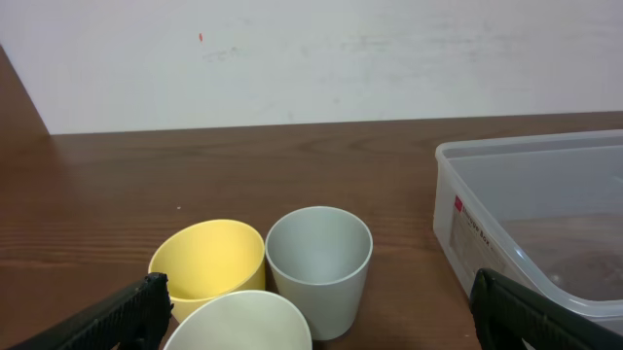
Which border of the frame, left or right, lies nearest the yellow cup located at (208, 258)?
left
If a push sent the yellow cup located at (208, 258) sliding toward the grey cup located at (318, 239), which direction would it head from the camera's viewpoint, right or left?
right
